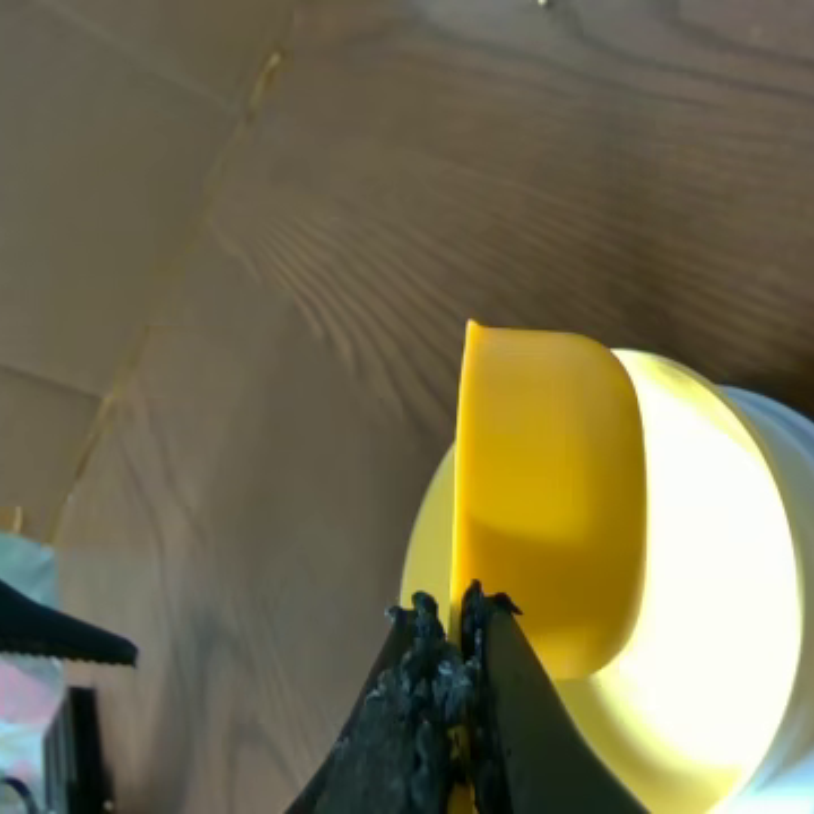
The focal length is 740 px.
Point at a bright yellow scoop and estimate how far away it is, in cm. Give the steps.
Position in the image: (552, 439)
Edges: (455, 498), (645, 505)
Apparent span = √((645 - 455)² + (505 - 498)²) = 190 px
True span ≈ 3.1 cm
Depth = focal length × true span / apparent span = 740 × 3.1 / 190 = 12.1 cm
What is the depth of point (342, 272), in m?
0.523
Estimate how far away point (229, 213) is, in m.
0.796
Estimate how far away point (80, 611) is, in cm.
75.0
